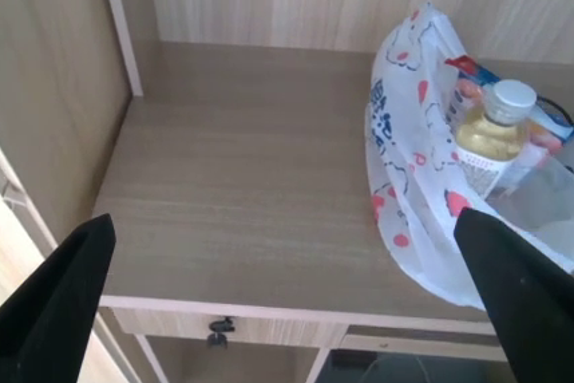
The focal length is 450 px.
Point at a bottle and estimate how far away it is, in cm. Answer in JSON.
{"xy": [493, 129], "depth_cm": 40.5}
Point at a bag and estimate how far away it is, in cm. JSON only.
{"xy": [422, 192], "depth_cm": 44.8}
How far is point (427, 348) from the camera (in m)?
0.562
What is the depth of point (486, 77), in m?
0.456
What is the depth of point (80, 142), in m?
0.521
